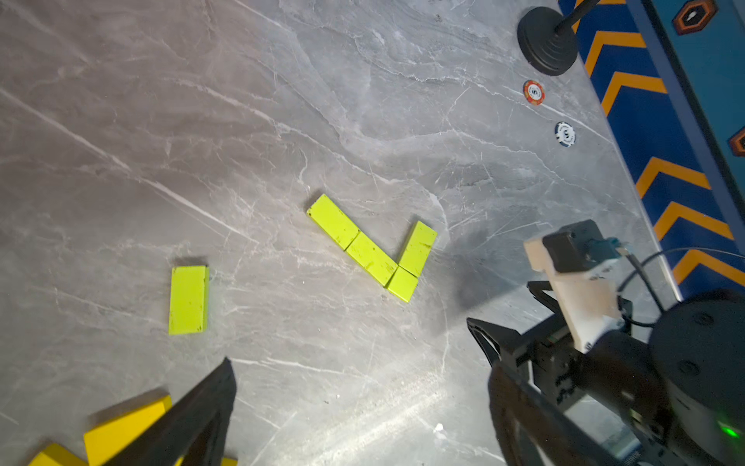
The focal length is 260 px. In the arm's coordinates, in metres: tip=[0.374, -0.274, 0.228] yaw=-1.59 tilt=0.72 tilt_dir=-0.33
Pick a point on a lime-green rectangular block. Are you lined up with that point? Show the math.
Lime-green rectangular block: pixel (366, 253)
Where the gripper would land if lowered vertically: (316, 317)
Gap right in the picture ≈ 0.053 m
Gap up in the picture ≈ 0.067 m
Picture right, in the arm's axes = (cos(yaw), sin(yaw)) = (cos(-1.59), sin(-1.59)) = (-0.019, -1.000)
Picture up, in the arm's axes = (-sin(yaw), cos(yaw)) = (1.000, -0.019)
Move = gap right × picture right + gap up × picture up = 0.053 × (-0.019, -1.000) + 0.067 × (1.000, -0.019) = (0.066, -0.054) m
New position = tip + move = (0.374, -0.274) + (0.066, -0.054) = (0.440, -0.328) m
Length of the move = √(0.066² + (-0.054)²) = 0.085 m
Lined up (within 0.02 m)? 0.085 ≥ 0.02, so no
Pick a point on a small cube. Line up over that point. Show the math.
Small cube: pixel (402, 285)
Where the gripper would land if lowered vertically: (316, 317)
Gap right in the picture ≈ 0.096 m
Gap up in the picture ≈ 0.033 m
Picture right, in the arm's axes = (cos(yaw), sin(yaw)) = (cos(-1.59), sin(-1.59)) = (-0.019, -1.000)
Picture up, in the arm's axes = (-sin(yaw), cos(yaw)) = (1.000, -0.019)
Move = gap right × picture right + gap up × picture up = 0.096 × (-0.019, -1.000) + 0.033 × (1.000, -0.019) = (0.031, -0.097) m
New position = tip + move = (0.374, -0.274) + (0.031, -0.097) = (0.405, -0.371) m
Length of the move = √(0.031² + (-0.097)²) = 0.102 m
Lined up already (within 0.02 m)? 0.102 ≥ 0.02, so no
